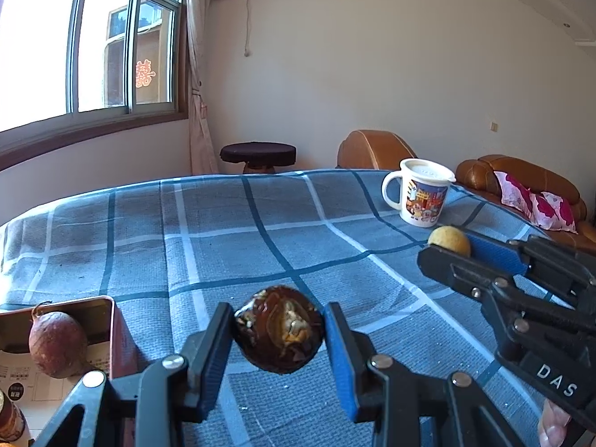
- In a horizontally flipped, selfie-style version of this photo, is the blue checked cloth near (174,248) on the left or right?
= right
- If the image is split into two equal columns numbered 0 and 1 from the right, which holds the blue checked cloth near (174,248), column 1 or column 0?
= column 1
